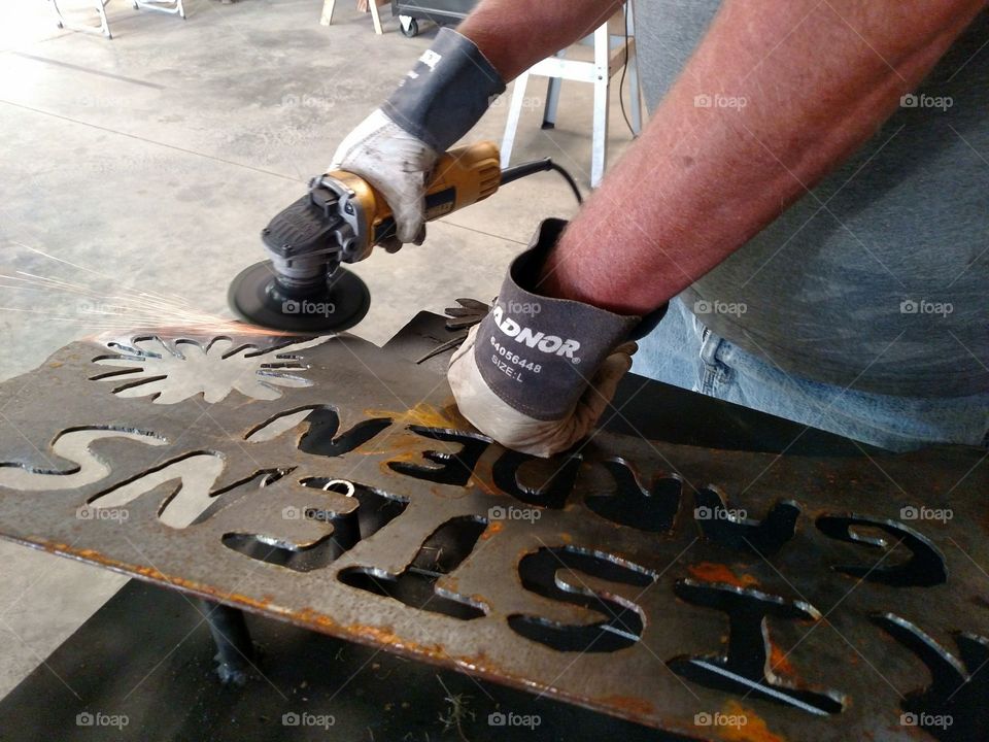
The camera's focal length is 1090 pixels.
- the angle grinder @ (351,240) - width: 12.0 cm
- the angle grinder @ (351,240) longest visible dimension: 30.9 cm
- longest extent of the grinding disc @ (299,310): 12.8 cm
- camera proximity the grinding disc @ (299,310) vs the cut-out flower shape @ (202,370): the cut-out flower shape
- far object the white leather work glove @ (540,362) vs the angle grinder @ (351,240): the angle grinder
